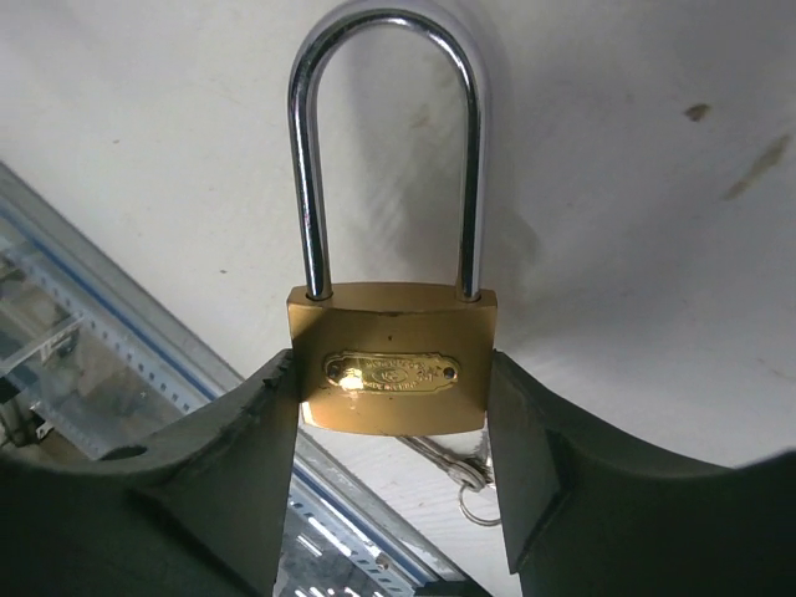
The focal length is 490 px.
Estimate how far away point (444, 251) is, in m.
0.14
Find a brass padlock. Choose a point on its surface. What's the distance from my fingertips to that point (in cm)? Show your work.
Where the fingertips would meet: pixel (395, 359), depth ≈ 14.9 cm
Brass padlock: pixel (393, 355), depth ≈ 13.0 cm
Forward = object depth − fingertip depth = 13.0 − 14.9 = -1.9 cm
Right of the fingertips ≈ 0.0 cm
Down from the fingertips ≈ -0.3 cm
Straight-line distance = √(forward² + right² + down²) = √((-1.9)² + 0.0² + (-0.3)²) = 1.9 cm
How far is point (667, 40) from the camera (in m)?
0.09
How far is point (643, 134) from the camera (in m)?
0.10
